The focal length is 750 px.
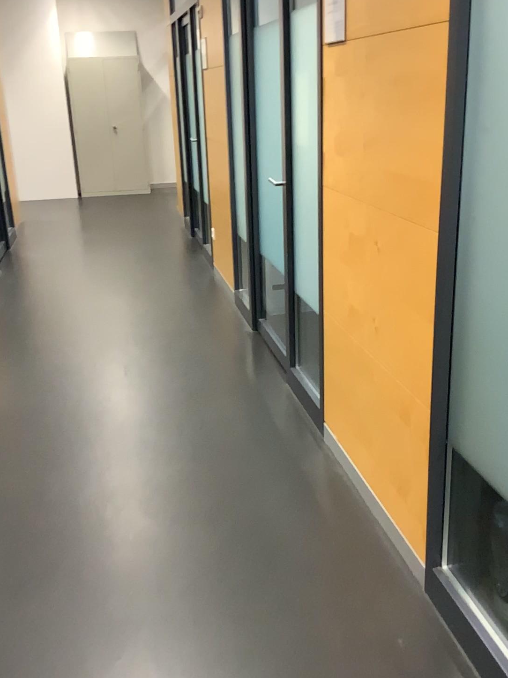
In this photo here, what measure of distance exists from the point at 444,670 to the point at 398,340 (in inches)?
35.4

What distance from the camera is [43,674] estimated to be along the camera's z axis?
1954 millimetres

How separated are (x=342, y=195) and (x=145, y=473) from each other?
1.34m

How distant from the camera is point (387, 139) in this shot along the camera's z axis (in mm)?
2185

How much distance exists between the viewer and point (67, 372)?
13.3 feet

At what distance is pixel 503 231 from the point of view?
1.64m

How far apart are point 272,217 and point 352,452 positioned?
1716 mm

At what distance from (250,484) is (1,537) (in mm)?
918

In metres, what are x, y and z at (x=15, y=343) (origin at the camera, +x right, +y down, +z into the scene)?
(-1.45, 0.03, 4.54)

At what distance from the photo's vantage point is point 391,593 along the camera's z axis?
2240mm

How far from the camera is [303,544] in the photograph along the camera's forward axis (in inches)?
98.0

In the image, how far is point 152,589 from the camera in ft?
7.48

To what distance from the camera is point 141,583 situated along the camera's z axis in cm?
232

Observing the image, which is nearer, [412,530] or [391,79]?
[391,79]

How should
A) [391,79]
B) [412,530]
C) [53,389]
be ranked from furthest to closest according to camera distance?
[53,389] > [412,530] > [391,79]

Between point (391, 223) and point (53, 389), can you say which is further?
point (53, 389)

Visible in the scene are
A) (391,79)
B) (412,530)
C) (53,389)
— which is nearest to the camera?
(391,79)

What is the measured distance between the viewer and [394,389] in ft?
7.53

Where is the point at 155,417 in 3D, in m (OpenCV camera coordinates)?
(-0.46, 0.37, 3.48)

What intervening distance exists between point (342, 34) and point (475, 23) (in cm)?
69

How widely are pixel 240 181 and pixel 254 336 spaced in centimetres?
106

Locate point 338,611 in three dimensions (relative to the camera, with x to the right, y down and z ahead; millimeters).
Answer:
(245, 787, 2168)
